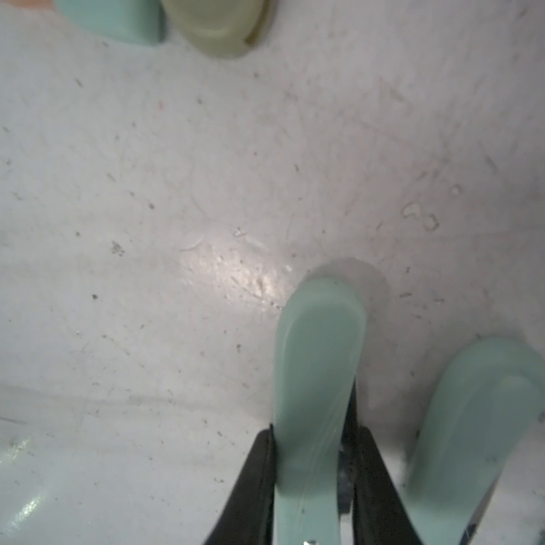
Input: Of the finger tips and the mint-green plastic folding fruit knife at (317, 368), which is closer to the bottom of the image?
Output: The finger tips.
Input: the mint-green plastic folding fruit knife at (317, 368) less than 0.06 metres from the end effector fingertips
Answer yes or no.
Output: Yes.
